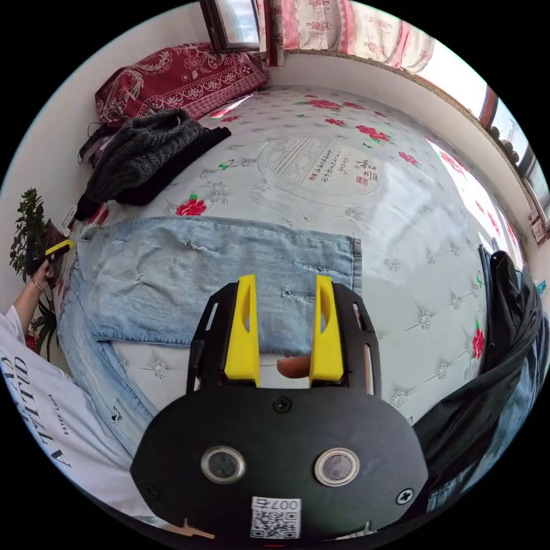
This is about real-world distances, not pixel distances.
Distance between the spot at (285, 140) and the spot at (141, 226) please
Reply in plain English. I get 46.5 cm.
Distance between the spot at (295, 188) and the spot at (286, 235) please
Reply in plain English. I get 11.9 cm.
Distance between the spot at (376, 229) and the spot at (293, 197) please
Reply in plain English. I get 17.2 cm.
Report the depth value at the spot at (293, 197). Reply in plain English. 29.1 cm.
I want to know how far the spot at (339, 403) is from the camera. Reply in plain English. The camera is 4.3 cm from the spot at (339, 403).
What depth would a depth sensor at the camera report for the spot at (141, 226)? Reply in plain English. It's roughly 31.0 cm from the lens.
